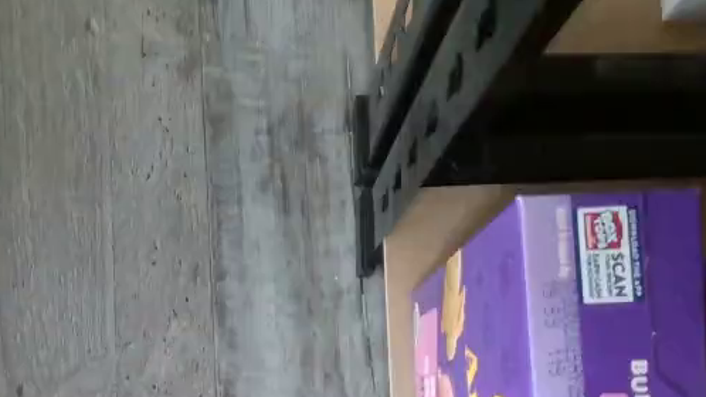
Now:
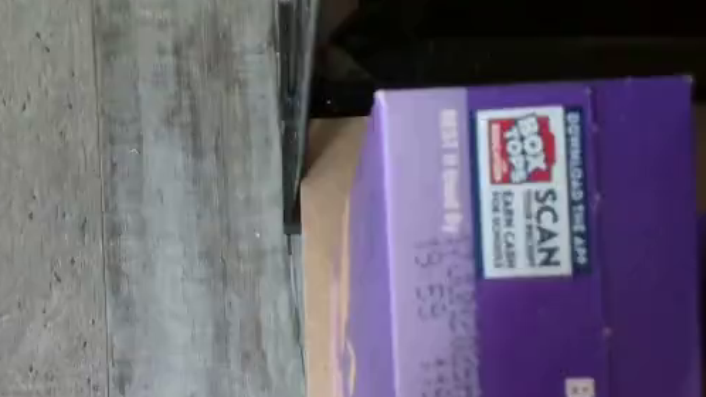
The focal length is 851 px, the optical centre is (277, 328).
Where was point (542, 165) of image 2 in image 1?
[615, 239]
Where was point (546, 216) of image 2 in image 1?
[618, 268]
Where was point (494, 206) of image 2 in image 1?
[588, 262]
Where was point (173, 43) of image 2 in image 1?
[267, 125]
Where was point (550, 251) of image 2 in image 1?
[621, 288]
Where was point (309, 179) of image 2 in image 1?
[391, 237]
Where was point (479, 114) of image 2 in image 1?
[579, 209]
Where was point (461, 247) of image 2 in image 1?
[570, 286]
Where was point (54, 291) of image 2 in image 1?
[172, 323]
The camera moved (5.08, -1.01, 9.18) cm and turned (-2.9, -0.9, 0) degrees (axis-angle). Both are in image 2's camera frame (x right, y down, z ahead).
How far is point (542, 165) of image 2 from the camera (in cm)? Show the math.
Same point in image 1: (615, 239)
Lens distortion: small
With the camera's turn undone = (615, 239) rotated by (2.9, 0.9, 0) degrees = (633, 194)
Parallax in x = 633 - 542 = 91 px
Pixels from centre = 633 - 277 = 356 px
Depth = (focal length * move right - pixels from centre * move ahead) / parallax = (851 * 5.08 - 356 * 9.18) / 91 = (4323.08 - 3268.08) / 91 = 1055 / 91 = 11.6 cm
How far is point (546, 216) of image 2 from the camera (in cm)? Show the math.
Same point in image 1: (618, 268)
Lens distortion: small
With the camera's turn undone = (618, 268) rotated by (2.9, 0.9, 0) degrees = (635, 224)
Parallax in x = 635 - 546 = 89 px
Pixels from centre = 635 - 277 = 358 px
Depth = (focal length * move right - pixels from centre * move ahead) / parallax = (851 * 5.08 - 358 * 9.18) / 89 = (4323.08 - 3286.44) / 89 = 1036.64 / 89 = 11.6 cm
